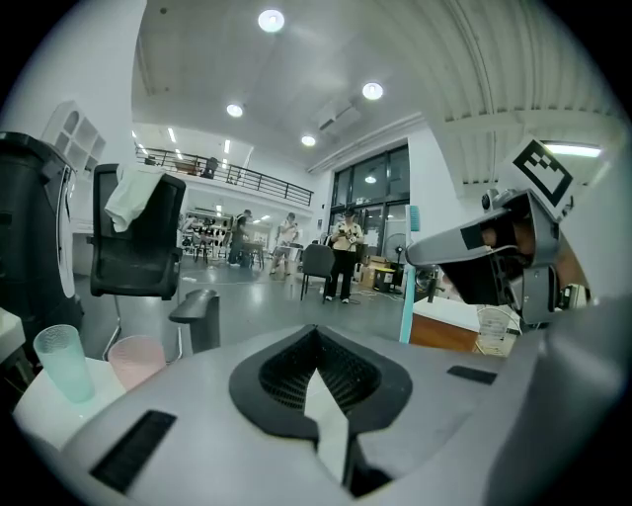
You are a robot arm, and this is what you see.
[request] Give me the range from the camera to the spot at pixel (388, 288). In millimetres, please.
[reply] 3040 millimetres.
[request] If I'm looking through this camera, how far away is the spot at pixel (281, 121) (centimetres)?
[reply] 425.8 centimetres.
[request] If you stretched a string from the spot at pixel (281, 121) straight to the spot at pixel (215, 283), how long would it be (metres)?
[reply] Straight line: 5.673 metres.
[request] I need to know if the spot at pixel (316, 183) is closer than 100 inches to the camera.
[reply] no
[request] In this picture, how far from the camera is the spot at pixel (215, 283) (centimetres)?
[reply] 211.3 centimetres, roughly.
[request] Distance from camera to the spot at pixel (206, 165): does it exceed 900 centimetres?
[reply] no
